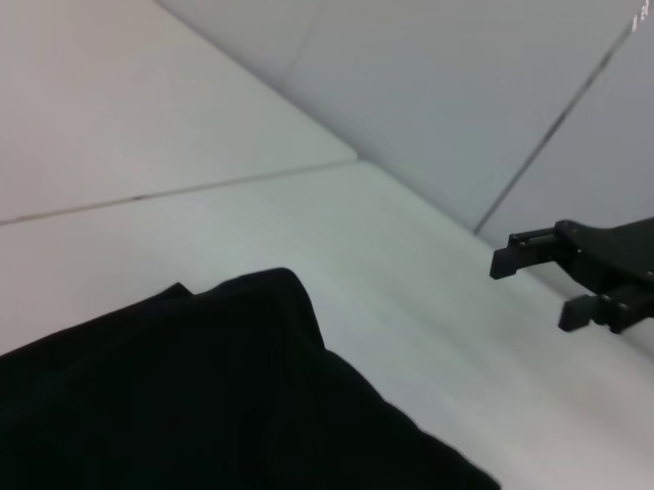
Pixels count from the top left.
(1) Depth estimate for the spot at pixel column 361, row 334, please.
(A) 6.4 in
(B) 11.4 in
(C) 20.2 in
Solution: C
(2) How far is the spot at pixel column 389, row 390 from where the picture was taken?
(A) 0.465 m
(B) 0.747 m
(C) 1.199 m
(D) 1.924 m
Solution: A
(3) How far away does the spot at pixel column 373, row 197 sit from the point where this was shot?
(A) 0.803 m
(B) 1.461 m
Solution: A
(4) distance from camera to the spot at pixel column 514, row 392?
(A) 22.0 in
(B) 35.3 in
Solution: A
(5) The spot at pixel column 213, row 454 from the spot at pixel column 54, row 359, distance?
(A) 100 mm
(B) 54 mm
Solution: A
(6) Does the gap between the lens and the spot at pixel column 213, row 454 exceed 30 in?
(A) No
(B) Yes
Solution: A
